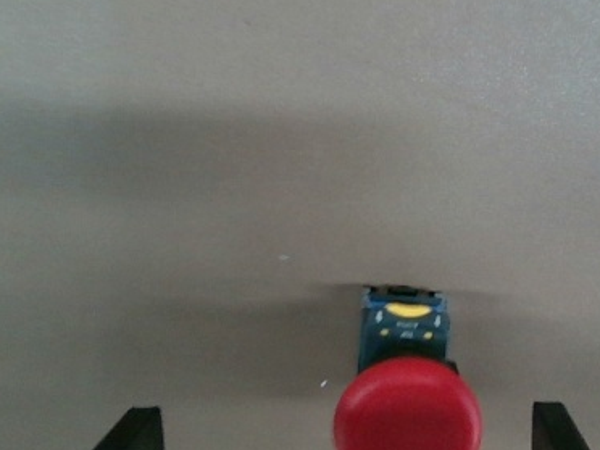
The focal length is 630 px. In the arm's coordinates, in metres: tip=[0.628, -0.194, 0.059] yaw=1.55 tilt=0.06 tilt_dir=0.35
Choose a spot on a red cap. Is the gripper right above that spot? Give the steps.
Red cap: pixel (408, 426)
Where the gripper would land: (351, 419)
Offset right in the image ≈ 0.015 m
Offset up in the image ≈ -0.003 m
Image right, in the arm's axes = (cos(yaw), sin(yaw)) = (cos(1.55), sin(1.55)) = (0.021, 1.000)
Image up, in the arm's axes = (-sin(yaw), cos(yaw)) = (-1.000, 0.021)
Move = offset right · image right + offset up · image up = 0.015 · (0.021, 1.000) + (-0.003) · (-1.000, 0.021) = (0.003, 0.015) m
Target = tip + move = (0.628, -0.194) + (0.003, 0.015) = (0.631, -0.179) m
Distance to move = √(0.003² + 0.015²) = 0.015 m
Lined up (within 0.02 m)? 0.015 < 0.02, so yes
